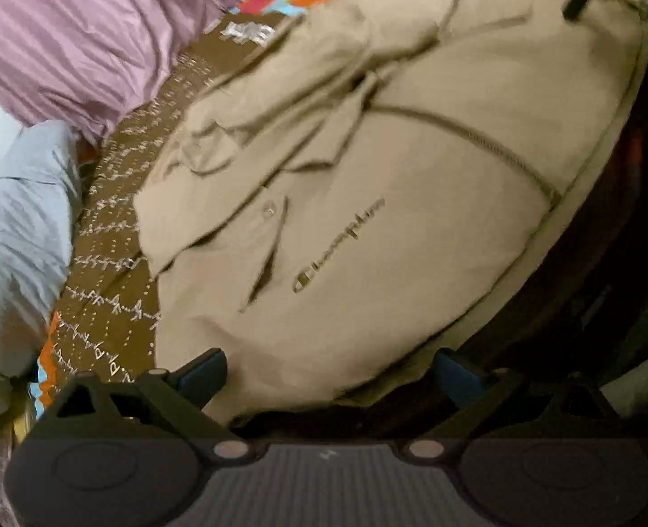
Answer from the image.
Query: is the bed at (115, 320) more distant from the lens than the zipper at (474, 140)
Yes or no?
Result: yes
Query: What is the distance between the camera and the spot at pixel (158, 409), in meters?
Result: 0.072
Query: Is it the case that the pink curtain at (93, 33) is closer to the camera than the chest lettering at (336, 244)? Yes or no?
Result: no
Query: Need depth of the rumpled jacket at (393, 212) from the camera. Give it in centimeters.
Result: 18.3
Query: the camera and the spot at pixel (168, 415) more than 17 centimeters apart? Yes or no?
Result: no
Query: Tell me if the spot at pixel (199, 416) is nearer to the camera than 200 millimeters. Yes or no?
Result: yes
